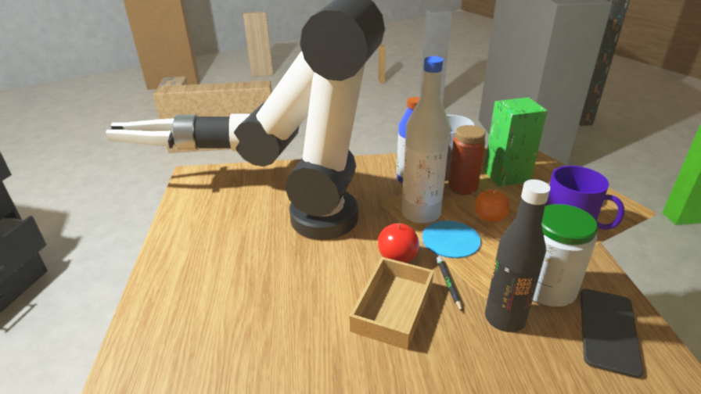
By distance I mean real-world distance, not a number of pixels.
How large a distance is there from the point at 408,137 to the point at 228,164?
1.535 feet

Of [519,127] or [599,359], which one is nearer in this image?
[599,359]

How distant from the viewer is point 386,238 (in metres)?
0.779

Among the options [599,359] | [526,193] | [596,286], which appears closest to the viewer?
[526,193]

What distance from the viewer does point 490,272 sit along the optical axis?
78.8 cm

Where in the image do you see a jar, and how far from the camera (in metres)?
(565, 253), 0.660 metres

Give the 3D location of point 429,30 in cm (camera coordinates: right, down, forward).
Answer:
(44.0, -93.0, 266.7)

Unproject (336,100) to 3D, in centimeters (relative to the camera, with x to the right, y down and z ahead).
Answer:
(-2.2, -14.8, 73.1)

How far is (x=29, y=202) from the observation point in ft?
7.191

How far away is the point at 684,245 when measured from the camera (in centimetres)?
187.3

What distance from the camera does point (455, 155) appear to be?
93.6 cm

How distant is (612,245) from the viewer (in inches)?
74.01

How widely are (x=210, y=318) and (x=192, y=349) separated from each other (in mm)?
56

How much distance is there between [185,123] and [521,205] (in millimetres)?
650

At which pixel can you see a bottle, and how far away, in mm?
[425, 149], 814 mm

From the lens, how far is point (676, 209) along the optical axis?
1.962 meters

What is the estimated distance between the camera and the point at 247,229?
0.895m

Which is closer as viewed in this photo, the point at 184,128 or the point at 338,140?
the point at 338,140

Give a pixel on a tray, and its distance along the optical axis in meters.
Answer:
(392, 302), 0.732 meters

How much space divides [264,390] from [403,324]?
215mm

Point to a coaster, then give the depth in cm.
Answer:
(451,239), 85.4 cm
